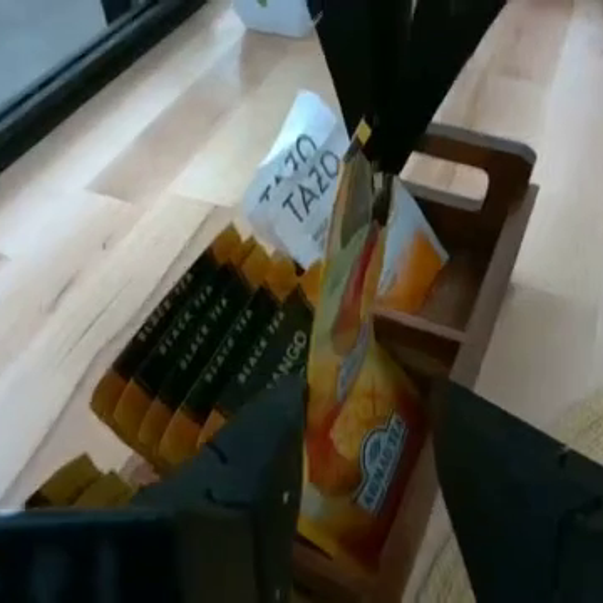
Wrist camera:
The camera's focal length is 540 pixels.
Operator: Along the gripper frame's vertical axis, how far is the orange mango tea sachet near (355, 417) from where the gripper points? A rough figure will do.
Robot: Down 3 cm.
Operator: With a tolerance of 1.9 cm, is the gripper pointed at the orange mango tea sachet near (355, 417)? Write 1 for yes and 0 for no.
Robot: 0
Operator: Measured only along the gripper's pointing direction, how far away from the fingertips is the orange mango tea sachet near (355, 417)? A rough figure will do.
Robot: 5 cm.
